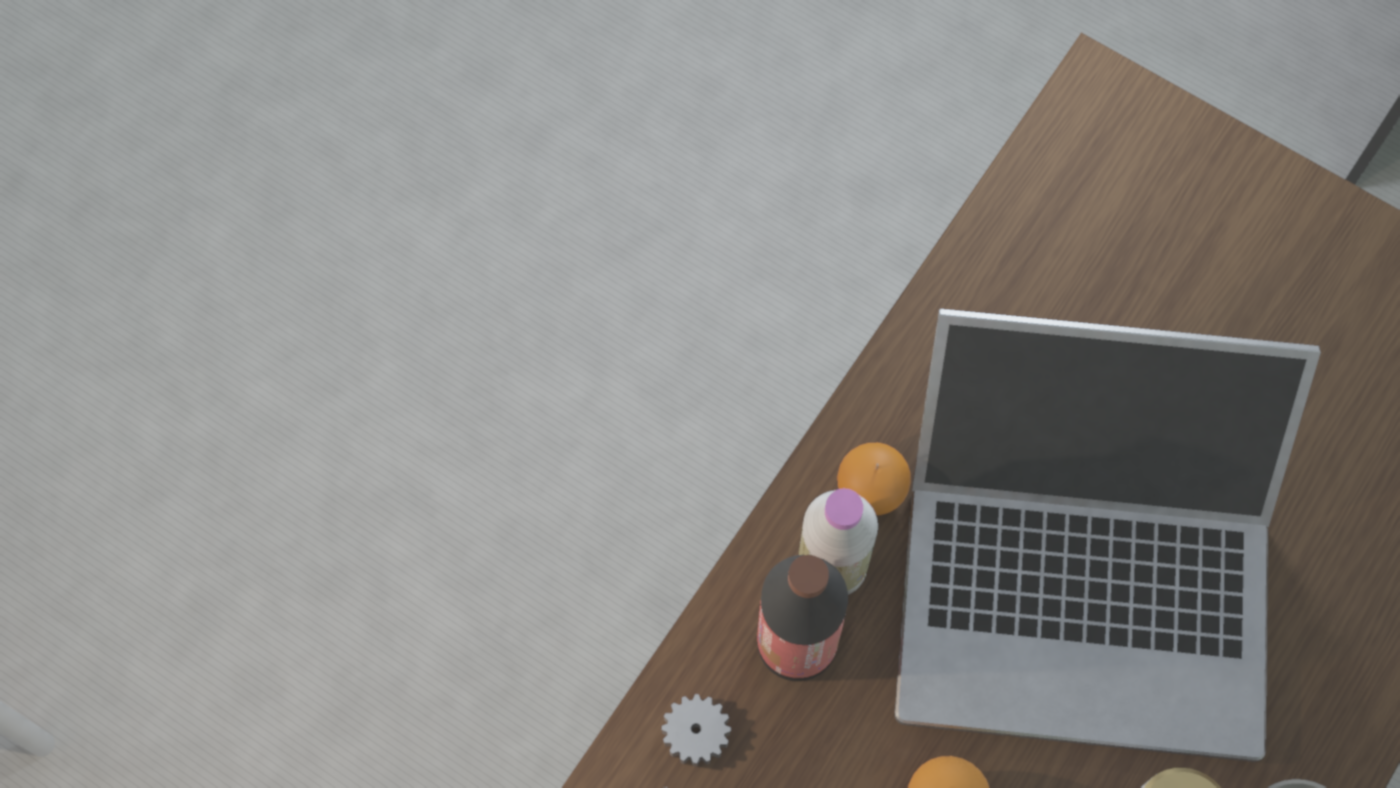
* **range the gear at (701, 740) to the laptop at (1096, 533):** 0.4 m
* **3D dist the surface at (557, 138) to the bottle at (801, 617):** 1.2 m
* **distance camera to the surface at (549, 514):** 2.5 m
